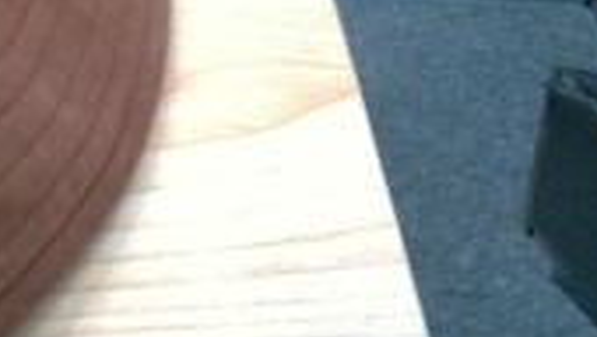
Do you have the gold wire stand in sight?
no
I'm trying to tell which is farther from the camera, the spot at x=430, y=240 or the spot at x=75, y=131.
It would be the spot at x=430, y=240.
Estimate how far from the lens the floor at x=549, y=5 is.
Somewhere near 52.3 inches.
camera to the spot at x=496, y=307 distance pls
I'd say 36.2 inches.
